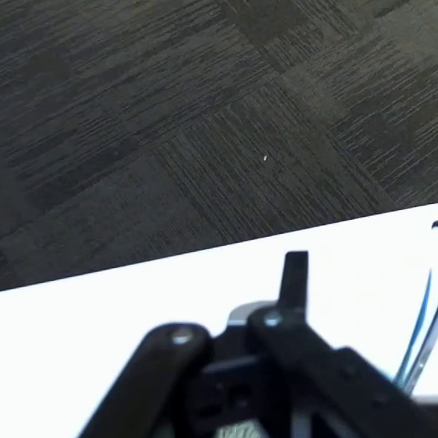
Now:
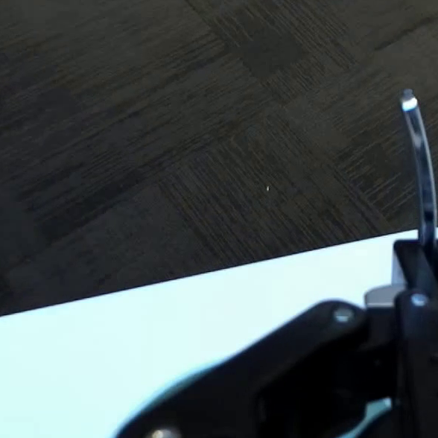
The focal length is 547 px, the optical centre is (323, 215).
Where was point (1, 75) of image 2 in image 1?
out of view
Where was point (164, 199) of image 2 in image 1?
[159, 167]
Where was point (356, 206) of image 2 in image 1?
[355, 177]
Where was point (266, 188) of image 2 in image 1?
[263, 158]
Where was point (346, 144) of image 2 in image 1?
[344, 114]
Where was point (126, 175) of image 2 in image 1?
[120, 143]
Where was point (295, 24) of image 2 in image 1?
out of view
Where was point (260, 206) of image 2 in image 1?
[257, 176]
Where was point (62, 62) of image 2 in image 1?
[53, 24]
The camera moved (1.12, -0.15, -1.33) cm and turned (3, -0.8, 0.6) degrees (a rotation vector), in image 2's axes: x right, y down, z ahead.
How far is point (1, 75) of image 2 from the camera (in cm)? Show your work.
Match in image 1: out of view, so can't triangulate
Depth by eye ~ 116.7 cm
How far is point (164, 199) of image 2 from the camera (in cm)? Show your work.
Match in image 1: (159, 167)
Lens distortion: small
With the camera's turn undone = (159, 167) rotated by (-3, 0.8, -0.6) degrees = (167, 198)
Shift in x = 167 - 164 = 3 px, too small to triangulate
Depth by eye ~ 108.1 cm
